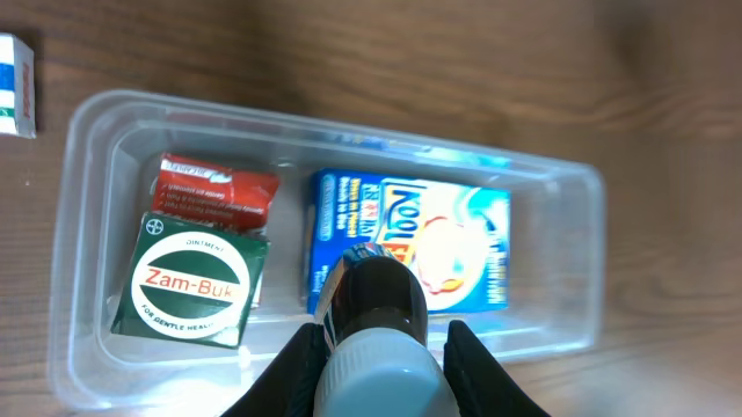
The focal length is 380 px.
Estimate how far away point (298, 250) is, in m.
0.279
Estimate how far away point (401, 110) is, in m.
0.315
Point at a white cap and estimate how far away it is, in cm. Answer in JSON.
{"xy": [383, 380], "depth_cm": 7.1}
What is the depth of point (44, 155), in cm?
22.0
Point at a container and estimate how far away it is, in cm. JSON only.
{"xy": [114, 371], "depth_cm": 23.3}
